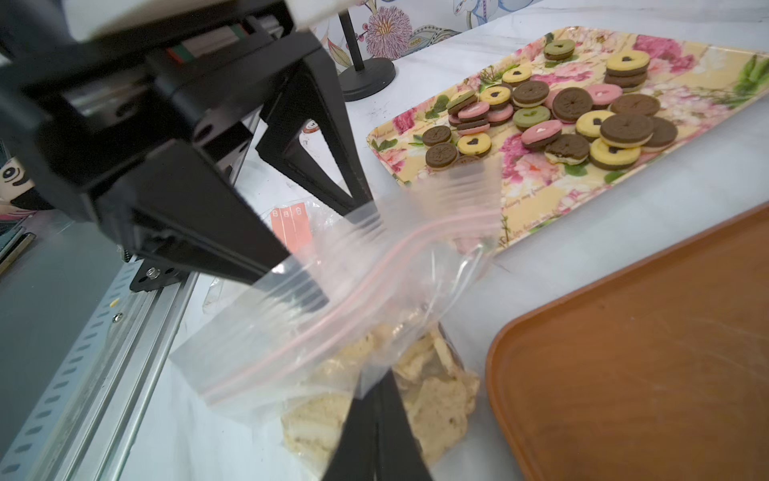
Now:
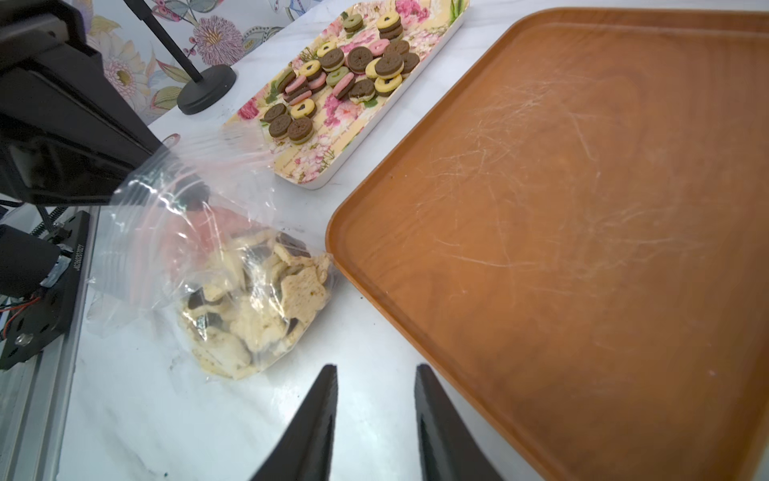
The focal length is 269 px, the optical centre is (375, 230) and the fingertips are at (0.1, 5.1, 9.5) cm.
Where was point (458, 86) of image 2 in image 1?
[764, 211]
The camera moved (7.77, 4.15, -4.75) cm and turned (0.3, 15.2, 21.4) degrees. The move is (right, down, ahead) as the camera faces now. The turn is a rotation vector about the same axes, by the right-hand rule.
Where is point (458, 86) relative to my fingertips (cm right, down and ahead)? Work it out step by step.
In image 1: (764, 211)
Lens distortion: small
With the camera's turn undone = (764, 211) rotated by (-0.3, -15.2, -21.4) degrees = (580, 123)
Parallax in x = 580 - 458 = 122 px
Pixels from centre = 580 - 375 = 205 px
Depth = (focal length × move right - pixels from centre × move ahead) / parallax = (269 × 7.77 - 205 × (-4.75)) / 122 = (2090.13 - (-973.75)) / 122 = 3063.88 / 122 = 25.1 cm
Right of the camera ≈ 7.8 cm
Down from the camera ≈ -12.5 cm
Offset = (right, down, depth) - fingertips = (7.8, -12.5, 25.1) - (0.1, 5.1, 9.5) = (7.7, -17.6, 15.6) cm
Is that point where the fingertips would close? no
